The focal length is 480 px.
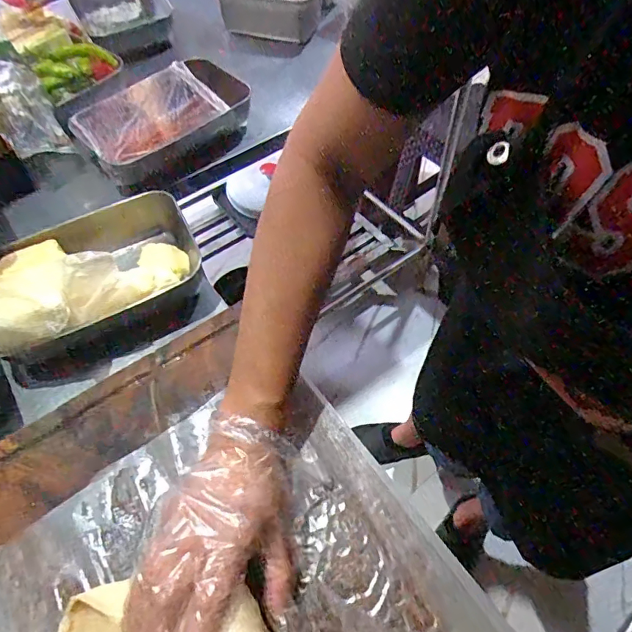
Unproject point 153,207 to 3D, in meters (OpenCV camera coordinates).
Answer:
(-0.195, -0.131, 0.575)

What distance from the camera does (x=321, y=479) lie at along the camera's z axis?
0.37m

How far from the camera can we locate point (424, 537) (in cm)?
35.0

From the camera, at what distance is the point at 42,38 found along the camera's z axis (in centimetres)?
76.4

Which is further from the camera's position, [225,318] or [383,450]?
[383,450]

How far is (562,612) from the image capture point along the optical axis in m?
1.00

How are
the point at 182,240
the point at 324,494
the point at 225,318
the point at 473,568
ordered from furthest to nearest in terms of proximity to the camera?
the point at 473,568 > the point at 182,240 > the point at 225,318 > the point at 324,494

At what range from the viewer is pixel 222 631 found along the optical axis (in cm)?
27.7

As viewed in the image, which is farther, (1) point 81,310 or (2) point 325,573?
(1) point 81,310

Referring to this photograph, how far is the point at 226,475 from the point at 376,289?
1151mm

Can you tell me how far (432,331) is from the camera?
1.43m

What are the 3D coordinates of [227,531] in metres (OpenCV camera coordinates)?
(-0.056, 0.135, 0.300)

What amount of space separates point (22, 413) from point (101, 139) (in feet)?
1.20

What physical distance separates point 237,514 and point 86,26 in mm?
1009

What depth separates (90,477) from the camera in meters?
0.39

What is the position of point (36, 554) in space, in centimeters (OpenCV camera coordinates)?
(-20.9, 17.8, 35.9)

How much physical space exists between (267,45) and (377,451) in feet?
3.01

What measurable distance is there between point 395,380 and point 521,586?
558 millimetres

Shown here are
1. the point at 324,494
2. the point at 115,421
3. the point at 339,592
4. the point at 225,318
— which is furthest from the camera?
the point at 225,318

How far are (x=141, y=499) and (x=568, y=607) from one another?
1025 mm

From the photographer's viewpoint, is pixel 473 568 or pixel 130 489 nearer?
pixel 130 489

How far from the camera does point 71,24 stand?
89.0cm

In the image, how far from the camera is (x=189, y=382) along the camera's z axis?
0.43 metres
